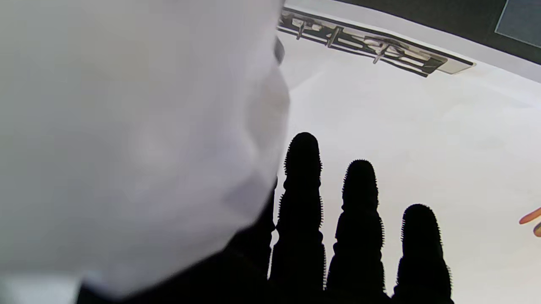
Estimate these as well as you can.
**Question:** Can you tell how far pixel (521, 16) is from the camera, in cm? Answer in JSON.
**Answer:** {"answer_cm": 32.3}

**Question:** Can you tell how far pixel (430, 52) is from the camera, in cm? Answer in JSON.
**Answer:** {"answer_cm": 35.9}

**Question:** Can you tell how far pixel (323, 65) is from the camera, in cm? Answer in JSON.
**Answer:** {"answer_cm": 40.7}

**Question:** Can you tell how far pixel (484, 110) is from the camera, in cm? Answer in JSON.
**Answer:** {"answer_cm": 34.9}

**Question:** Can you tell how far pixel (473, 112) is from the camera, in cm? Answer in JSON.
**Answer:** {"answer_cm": 35.4}

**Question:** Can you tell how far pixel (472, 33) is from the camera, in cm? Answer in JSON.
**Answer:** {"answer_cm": 34.5}

